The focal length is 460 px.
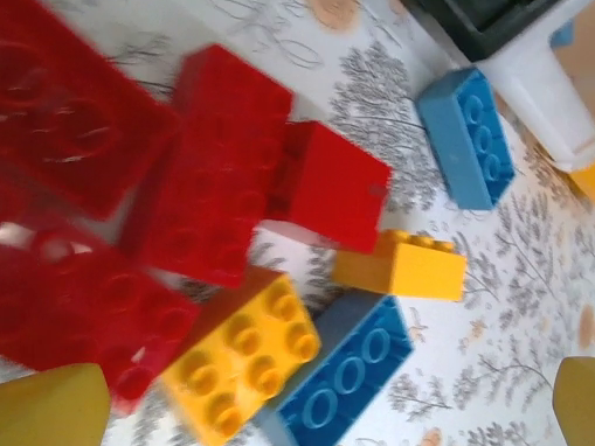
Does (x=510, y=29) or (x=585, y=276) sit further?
(x=585, y=276)

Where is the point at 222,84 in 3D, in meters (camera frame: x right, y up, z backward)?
(-0.021, 0.038, -0.126)

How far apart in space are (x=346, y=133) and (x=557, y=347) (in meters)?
0.275

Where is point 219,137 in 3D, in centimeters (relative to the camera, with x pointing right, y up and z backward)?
(-2.1, 2.3, -12.5)

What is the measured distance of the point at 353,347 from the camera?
16.7 cm

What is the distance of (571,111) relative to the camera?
0.758 ft

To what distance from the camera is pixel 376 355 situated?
172 mm

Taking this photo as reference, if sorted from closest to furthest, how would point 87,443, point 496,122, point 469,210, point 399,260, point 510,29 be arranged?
point 87,443
point 399,260
point 510,29
point 496,122
point 469,210

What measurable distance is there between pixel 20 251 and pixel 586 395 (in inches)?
4.55

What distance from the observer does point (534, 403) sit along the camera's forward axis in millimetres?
321

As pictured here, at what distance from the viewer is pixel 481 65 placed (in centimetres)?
20.0

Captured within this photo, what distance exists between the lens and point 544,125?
0.233m

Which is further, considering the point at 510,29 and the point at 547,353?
the point at 547,353

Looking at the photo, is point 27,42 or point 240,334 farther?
point 240,334

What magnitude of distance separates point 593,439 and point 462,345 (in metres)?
0.179

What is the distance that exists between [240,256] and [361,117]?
0.300 ft

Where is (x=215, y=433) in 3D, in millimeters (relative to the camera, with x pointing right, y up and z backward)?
(-23, -60, -131)

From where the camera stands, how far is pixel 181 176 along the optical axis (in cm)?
12.1

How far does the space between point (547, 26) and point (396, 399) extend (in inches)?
7.12

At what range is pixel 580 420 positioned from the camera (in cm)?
8.3

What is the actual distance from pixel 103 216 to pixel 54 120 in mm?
23

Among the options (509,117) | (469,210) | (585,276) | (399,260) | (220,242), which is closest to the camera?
(220,242)

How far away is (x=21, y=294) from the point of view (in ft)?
0.324
